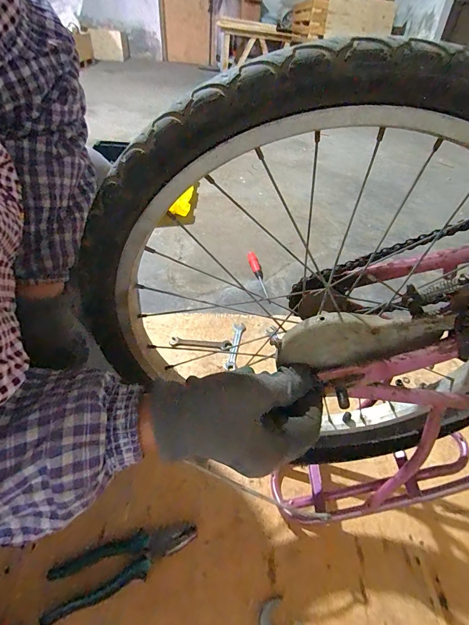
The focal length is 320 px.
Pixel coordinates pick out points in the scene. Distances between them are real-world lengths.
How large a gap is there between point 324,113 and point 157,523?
1.950 ft

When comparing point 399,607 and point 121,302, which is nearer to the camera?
point 121,302

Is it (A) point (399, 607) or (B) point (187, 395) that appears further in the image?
(A) point (399, 607)

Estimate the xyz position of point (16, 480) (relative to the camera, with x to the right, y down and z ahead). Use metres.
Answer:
(-0.131, 0.098, 0.221)

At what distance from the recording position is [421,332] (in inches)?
10.25

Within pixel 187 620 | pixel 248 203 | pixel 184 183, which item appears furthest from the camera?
pixel 248 203

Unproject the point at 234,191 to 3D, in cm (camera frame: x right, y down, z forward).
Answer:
(0.3, -58.4, 144.5)

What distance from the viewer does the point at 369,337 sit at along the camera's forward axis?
0.269 meters

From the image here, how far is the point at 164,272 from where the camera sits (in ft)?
3.420

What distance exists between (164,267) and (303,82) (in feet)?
3.027

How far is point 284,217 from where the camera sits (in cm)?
131.3

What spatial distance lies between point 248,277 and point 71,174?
2.408ft

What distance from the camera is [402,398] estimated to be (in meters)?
0.298

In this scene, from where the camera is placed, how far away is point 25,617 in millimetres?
474

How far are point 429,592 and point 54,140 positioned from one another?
770 mm

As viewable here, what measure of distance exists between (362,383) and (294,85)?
23.8 centimetres

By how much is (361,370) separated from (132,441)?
0.618 feet

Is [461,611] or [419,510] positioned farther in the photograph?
[419,510]

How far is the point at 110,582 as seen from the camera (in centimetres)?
49.8

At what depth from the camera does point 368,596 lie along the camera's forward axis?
496mm

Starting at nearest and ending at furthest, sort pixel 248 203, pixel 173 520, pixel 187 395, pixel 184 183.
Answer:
pixel 184 183, pixel 187 395, pixel 173 520, pixel 248 203

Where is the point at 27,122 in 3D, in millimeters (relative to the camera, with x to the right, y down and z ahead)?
(-194, -183, 298)

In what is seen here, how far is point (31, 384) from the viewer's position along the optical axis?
0.272 metres
